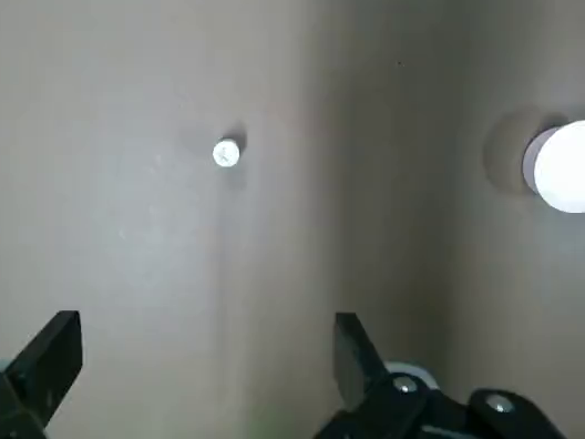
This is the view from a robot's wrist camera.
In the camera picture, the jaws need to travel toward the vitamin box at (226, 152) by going up.
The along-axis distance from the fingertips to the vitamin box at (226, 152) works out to 40.0 centimetres.
